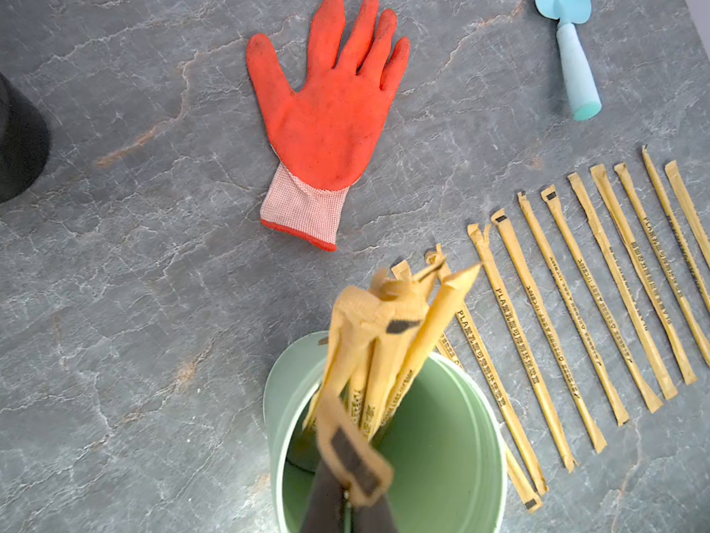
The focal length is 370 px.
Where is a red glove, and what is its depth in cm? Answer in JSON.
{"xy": [324, 122], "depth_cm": 31.9}
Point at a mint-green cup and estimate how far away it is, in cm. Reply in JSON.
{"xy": [458, 493], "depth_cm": 18.9}
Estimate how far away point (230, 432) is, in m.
0.28
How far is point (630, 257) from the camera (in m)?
0.39
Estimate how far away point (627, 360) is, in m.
0.37
